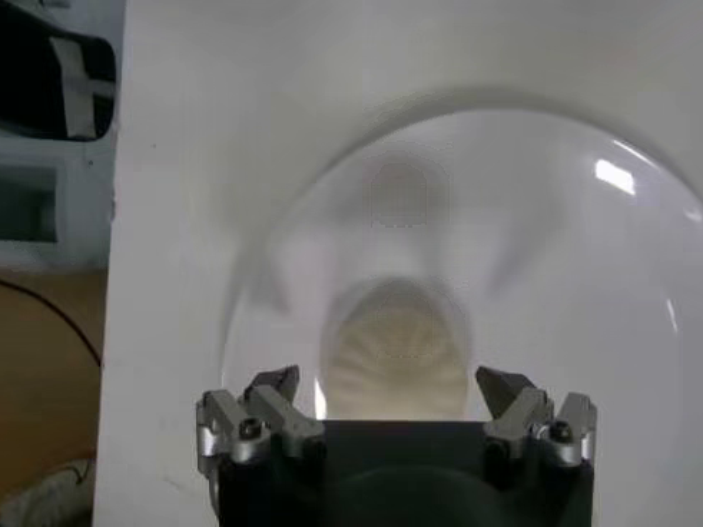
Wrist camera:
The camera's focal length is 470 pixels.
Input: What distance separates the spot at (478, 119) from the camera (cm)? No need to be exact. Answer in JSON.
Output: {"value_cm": 26}
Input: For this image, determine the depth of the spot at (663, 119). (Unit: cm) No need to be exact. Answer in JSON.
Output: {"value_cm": 29}
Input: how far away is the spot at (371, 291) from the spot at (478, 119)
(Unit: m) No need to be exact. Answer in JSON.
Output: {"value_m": 0.11}
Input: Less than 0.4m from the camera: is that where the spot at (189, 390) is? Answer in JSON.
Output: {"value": true}
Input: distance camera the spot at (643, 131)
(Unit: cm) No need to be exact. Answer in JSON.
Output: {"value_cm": 29}
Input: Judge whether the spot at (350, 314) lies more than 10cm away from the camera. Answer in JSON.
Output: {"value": true}
